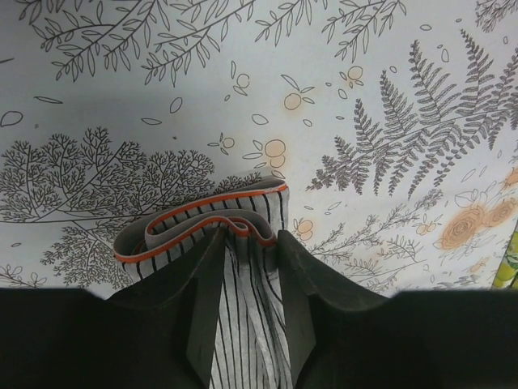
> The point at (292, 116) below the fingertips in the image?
no
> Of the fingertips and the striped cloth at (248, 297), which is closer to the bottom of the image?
the striped cloth at (248, 297)
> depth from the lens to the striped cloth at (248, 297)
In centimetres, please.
16.4
